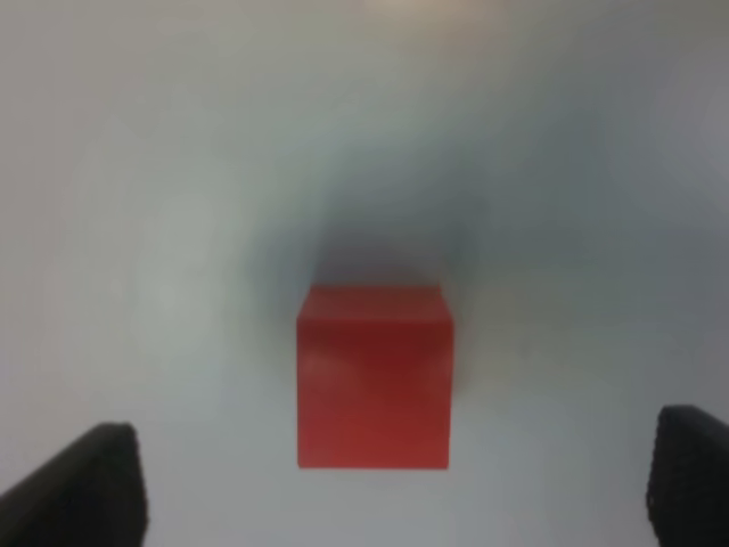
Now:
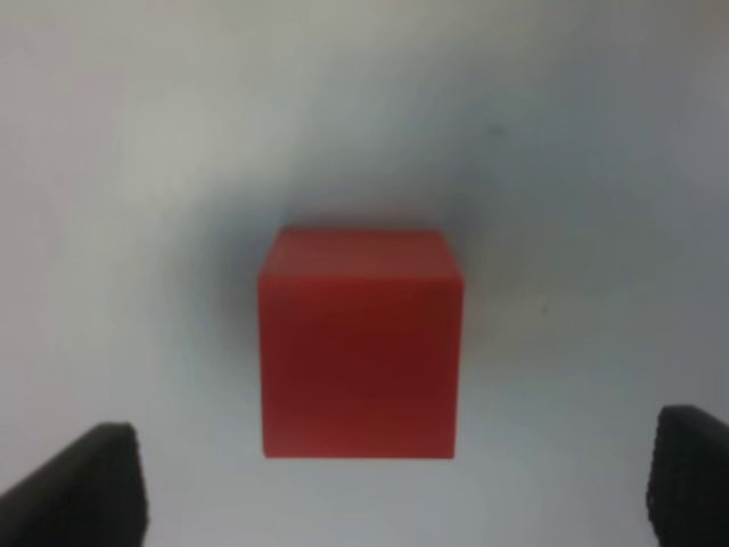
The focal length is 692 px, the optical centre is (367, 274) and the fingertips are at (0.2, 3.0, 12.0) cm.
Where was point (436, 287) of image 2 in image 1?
[434, 330]
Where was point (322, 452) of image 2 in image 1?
[344, 463]
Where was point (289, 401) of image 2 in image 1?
[319, 421]
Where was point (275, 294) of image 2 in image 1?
[309, 334]
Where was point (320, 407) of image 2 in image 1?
[342, 425]
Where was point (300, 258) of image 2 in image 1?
[327, 306]
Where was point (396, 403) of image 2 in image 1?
[401, 421]
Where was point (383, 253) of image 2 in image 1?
[393, 304]
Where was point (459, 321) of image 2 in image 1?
[451, 353]
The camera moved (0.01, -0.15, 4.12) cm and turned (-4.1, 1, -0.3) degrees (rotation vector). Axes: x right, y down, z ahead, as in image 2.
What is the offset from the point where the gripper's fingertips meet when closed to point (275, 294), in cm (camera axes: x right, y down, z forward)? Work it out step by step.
In image 1: (309, 334)
Lens distortion: small
Without the rotation = (309, 334) rotated by (4.1, -1, 0.3) degrees = (297, 284)
Disparity in x = 297 - 275 = 22 px
Pixels from centre = 297 - 367 = -70 px
Depth = (focal length * move right - pixels from centre * move ahead) / disparity = (692 * 0.01 - (-70) * 4.12) / 22 = (6.92 - (-288.4)) / 22 = 295.32 / 22 = 13.4 cm
Right of the camera = (x - centre x) * depth / focal length = (275 - 367) * 13.4 / 692 = -1.8 cm
Down from the camera = (y - centre y) * depth / focal length = (294 - 274) * 13.4 / 692 = 0.4 cm
From the fingertips = (right, down, depth) - fingertips = (-1.8, 0.4, 13.4) - (0.2, 3.0, 12.0) = (-2.0, -2.6, 1.4) cm
If I closed now, would that point be between the fingertips? no
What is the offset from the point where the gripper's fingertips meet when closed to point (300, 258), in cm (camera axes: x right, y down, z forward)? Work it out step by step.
In image 1: (327, 306)
Lens distortion: small
Without the rotation = (327, 306) rotated by (4.1, -1, 0.3) degrees = (315, 256)
Disparity in x = 315 - 300 = 15 px
Pixels from centre = 315 - 367 = -52 px
Depth = (focal length * move right - pixels from centre * move ahead) / disparity = (692 * 0.01 - (-52) * 4.12) / 15 = (6.92 - (-214.24)) / 15 = 221.16 / 15 = 14.7 cm
Right of the camera = (x - centre x) * depth / focal length = (300 - 367) * 14.7 / 692 = -1.4 cm
Down from the camera = (y - centre y) * depth / focal length = (258 - 274) * 14.7 / 692 = -0.3 cm
From the fingertips = (right, down, depth) - fingertips = (-1.4, -0.3, 14.7) - (0.2, 3.0, 12.0) = (-1.6, -3.3, 2.7) cm
If I closed now, would that point be between the fingertips? no
